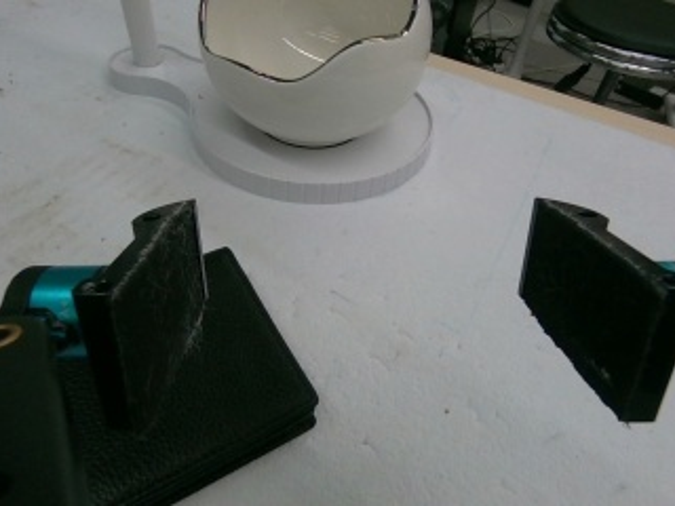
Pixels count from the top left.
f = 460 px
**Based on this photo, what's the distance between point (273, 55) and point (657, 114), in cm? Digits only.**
189.0

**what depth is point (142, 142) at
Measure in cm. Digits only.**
30.0

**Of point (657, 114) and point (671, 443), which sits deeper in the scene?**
point (657, 114)

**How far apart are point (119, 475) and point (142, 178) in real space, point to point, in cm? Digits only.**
18.0

